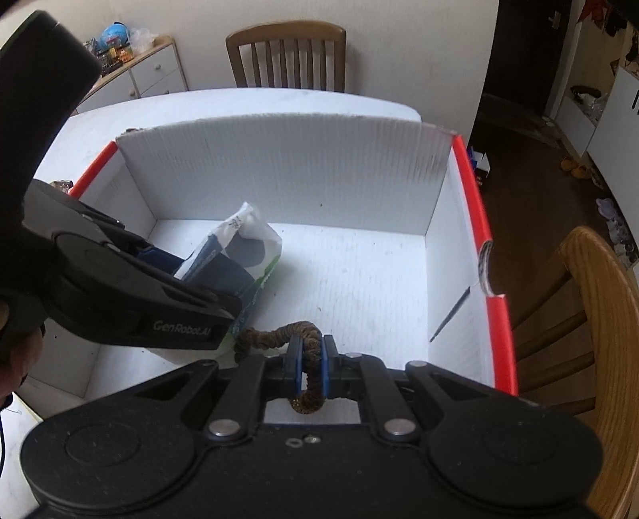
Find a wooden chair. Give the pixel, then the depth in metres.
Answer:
(286, 56), 0.916 metres

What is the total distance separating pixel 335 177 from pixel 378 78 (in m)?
1.03

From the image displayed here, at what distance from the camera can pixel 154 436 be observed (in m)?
0.05

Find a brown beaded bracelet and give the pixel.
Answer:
[280, 333]

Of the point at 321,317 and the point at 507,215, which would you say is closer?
the point at 321,317

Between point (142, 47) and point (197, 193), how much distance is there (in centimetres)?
124.0

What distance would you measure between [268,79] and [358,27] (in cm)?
41.3

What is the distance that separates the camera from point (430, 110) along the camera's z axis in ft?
3.30

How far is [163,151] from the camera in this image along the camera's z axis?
0.21 metres

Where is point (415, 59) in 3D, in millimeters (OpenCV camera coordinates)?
(375, -784, 841)

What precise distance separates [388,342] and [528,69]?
2.85 metres

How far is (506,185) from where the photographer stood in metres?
1.37

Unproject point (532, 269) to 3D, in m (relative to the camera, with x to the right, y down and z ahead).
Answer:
(0.996, -0.015, 1.085)

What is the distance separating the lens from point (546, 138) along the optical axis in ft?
5.39

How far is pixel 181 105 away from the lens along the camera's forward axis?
459 millimetres

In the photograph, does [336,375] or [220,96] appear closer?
[336,375]

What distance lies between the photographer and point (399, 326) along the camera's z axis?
0.694ft

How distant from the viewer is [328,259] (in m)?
0.25

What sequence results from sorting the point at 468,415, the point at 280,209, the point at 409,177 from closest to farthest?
1. the point at 468,415
2. the point at 409,177
3. the point at 280,209
